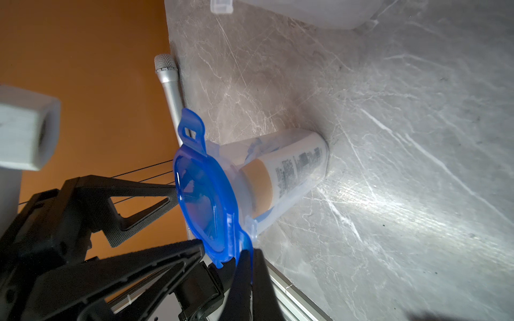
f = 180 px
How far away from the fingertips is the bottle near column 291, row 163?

The fingertips are 0.086m from the bottle near column 291, row 163.

